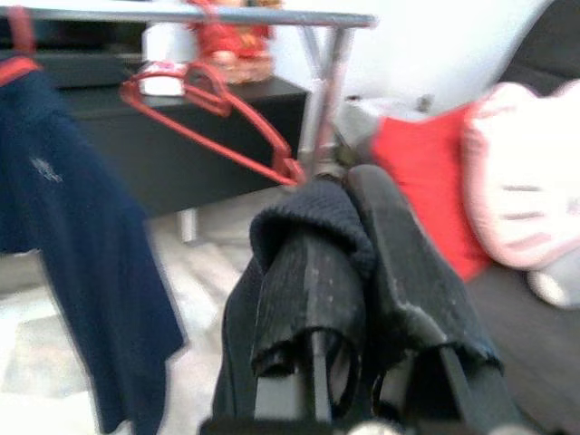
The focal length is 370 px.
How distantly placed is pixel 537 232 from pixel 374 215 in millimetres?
716

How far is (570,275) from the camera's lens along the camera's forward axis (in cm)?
65.3

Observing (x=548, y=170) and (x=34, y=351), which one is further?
(x=34, y=351)

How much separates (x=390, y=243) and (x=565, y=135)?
770 millimetres

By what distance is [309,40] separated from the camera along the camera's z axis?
60.9 centimetres

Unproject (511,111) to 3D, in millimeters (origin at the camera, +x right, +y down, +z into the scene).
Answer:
(402, -184, 661)

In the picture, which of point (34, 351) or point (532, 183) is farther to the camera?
point (34, 351)

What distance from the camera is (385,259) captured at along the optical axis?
0.060m

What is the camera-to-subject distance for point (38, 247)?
509 millimetres

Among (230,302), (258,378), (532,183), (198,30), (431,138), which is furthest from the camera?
(198,30)

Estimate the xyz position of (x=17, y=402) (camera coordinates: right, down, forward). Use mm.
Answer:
(-610, 425, 822)

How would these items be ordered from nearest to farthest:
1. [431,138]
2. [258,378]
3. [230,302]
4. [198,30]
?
1. [258,378]
2. [230,302]
3. [431,138]
4. [198,30]

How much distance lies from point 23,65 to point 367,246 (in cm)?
42.6

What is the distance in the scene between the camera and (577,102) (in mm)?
736

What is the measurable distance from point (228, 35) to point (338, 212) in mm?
1186

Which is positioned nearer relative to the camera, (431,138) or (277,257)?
(277,257)

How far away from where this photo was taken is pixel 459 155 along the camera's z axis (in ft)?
2.557

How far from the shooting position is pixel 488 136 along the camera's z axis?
2.197ft

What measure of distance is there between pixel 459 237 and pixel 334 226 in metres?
0.764

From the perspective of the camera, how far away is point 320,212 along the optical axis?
0.064 meters

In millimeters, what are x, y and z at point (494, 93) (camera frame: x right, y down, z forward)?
(385, -225, 687)

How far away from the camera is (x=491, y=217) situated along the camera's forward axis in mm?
660

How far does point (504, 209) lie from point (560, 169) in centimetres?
11.9
